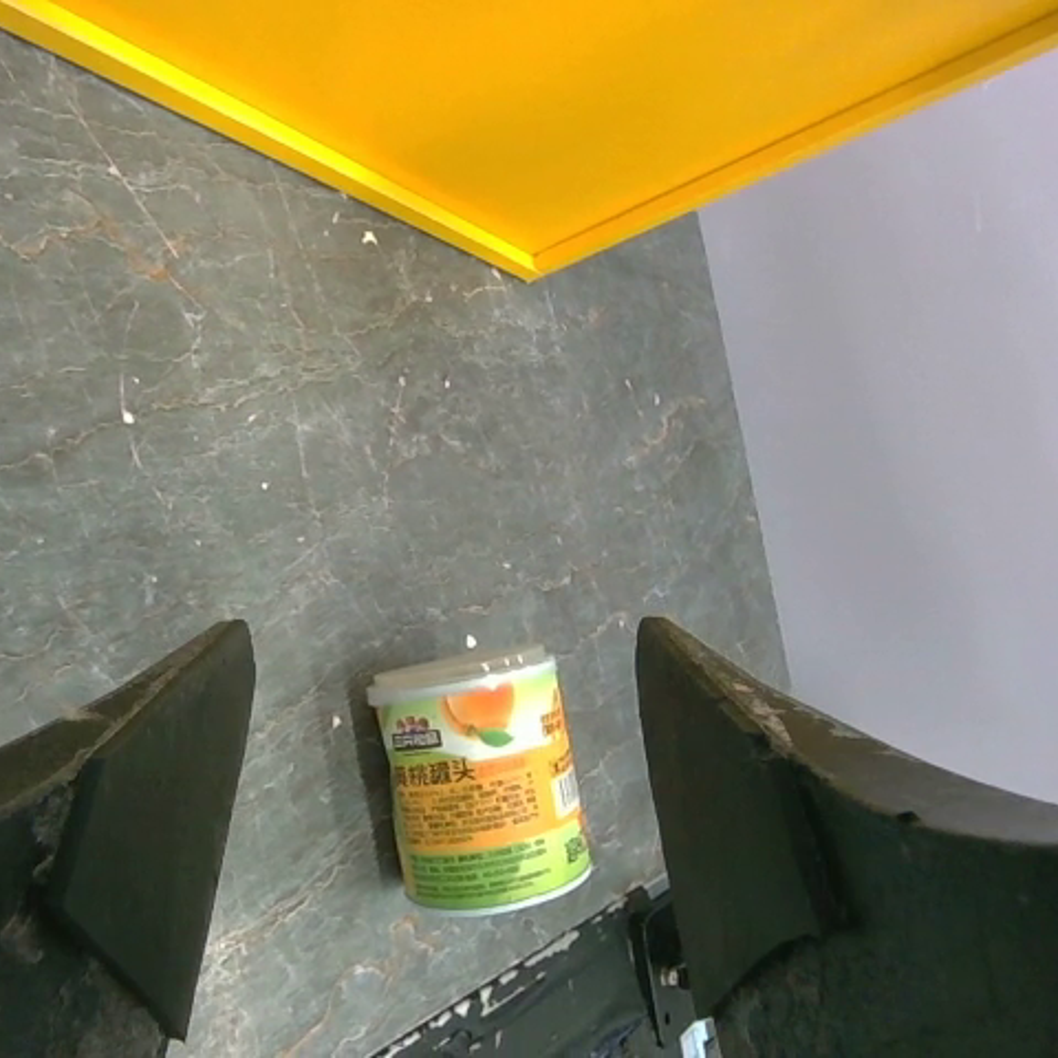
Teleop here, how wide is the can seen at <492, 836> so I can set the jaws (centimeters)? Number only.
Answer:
6.8
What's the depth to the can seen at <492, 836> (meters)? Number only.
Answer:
0.306
